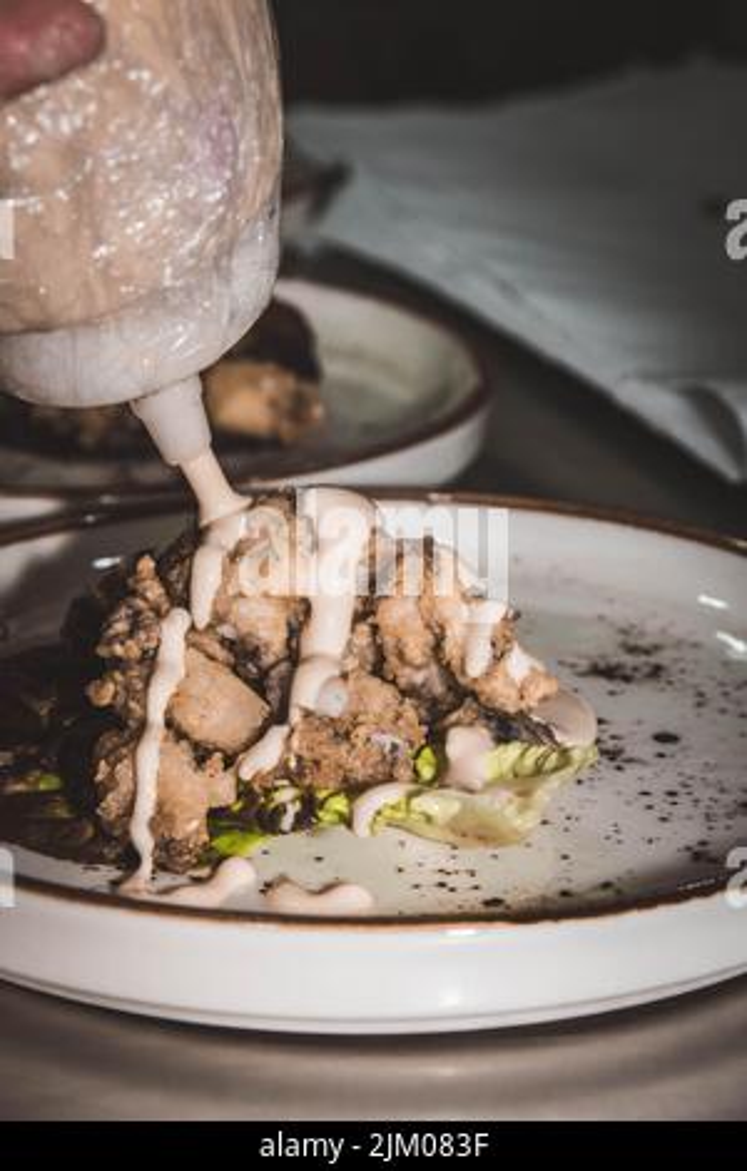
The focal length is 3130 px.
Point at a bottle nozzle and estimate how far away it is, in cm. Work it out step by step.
Position in the image: (178, 422)
Edges: (168, 387), (190, 462)
Size in the image = √((190 − 168)² + (462 − 387)²) = 78 px
Physical size ≈ 2.1 cm
Distance from the camera = focal length × physical size / size in the image = 3130 × 2.1 / 78 = 84.3 cm
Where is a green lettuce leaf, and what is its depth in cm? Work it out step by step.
Position in the image: (494, 801)
Edges: (377, 825), (596, 758)
Size in the image = √((596 − 377)² + (825 − 758)²) = 229 px
Physical size ≈ 6.2 cm
Distance from the camera = focal length × physical size / size in the image = 3130 × 6.2 / 229 = 84.7 cm
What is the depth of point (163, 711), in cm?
85.3
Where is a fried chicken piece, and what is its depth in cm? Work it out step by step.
Position in the image: (444, 639)
Edges: (392, 574), (516, 711)
Size in the image = √((516 − 392)² + (711 − 574)²) = 185 px
Physical size ≈ 5.2 cm
Distance from the camera = focal length × physical size / size in the image = 3130 × 5.2 / 185 = 88.0 cm
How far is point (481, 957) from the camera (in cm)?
75.9
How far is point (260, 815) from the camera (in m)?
0.85
